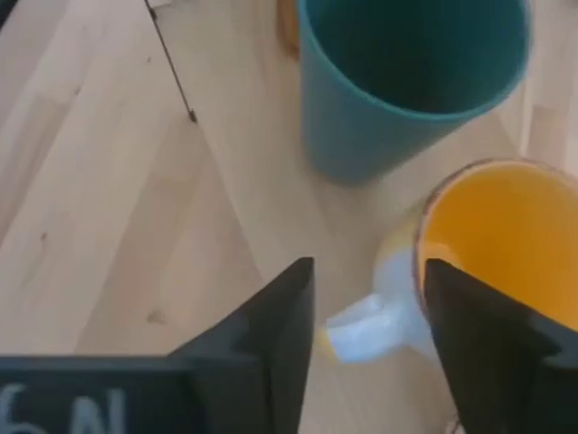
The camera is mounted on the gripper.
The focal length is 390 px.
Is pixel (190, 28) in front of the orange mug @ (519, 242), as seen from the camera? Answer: No
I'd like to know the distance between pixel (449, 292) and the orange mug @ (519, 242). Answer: Straight line: 114 mm.
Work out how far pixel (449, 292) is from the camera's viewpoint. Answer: Around 78 mm.
